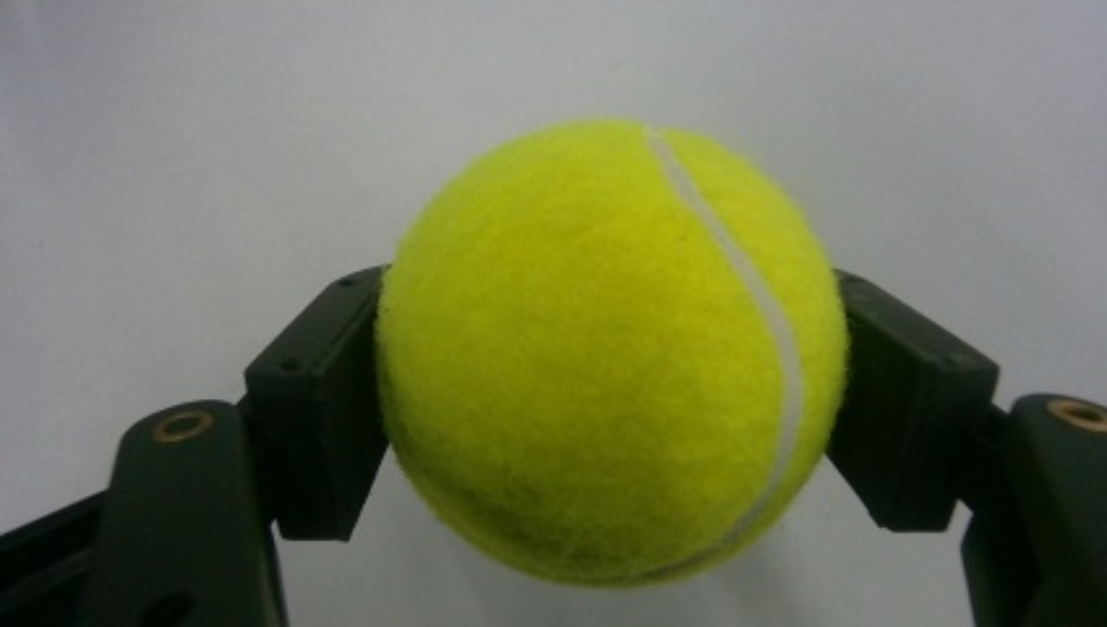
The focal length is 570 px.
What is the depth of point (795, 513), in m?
0.141
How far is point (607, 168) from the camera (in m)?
0.067
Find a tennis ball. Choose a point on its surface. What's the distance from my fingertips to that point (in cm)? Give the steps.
Where the fingertips would meet: pixel (597, 346), depth ≈ 11.2 cm
Tennis ball: pixel (612, 322), depth ≈ 6.2 cm
Forward = object depth - fingertip depth = 6.2 - 11.2 = -5.0 cm
Right of the fingertips ≈ -0.2 cm
Down from the fingertips ≈ -0.5 cm
Straight-line distance = sqrt(forward^2 + right^2 + down^2) = sqrt((-5.0)^2 + (-0.2)^2 + (-0.5)^2) = 5.0 cm
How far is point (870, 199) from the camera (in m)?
0.157
